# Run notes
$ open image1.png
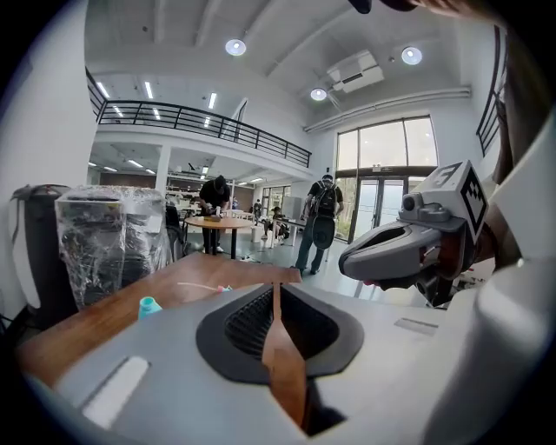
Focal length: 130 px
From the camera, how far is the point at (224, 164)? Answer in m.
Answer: 4.16 m.
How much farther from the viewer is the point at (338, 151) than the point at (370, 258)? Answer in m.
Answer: 4.24 m.
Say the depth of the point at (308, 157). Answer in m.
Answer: 5.17 m.
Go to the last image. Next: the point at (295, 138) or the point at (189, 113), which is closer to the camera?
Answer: The point at (189, 113).
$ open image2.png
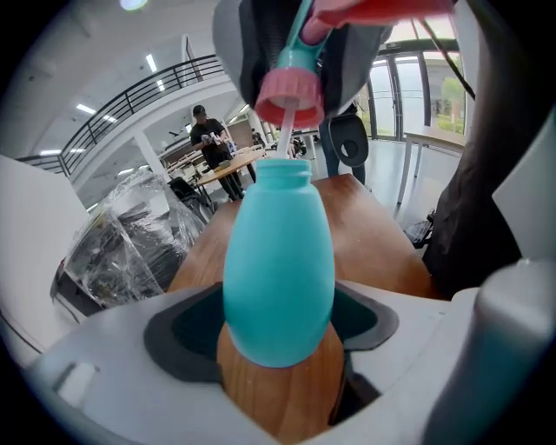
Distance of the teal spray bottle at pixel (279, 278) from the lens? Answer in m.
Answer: 0.05 m.
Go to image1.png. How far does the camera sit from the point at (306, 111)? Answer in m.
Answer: 4.61 m.
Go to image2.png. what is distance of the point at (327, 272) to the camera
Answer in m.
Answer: 0.06 m.
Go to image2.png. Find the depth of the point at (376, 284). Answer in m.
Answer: 0.17 m.
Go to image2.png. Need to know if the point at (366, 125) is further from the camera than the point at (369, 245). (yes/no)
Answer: Yes.
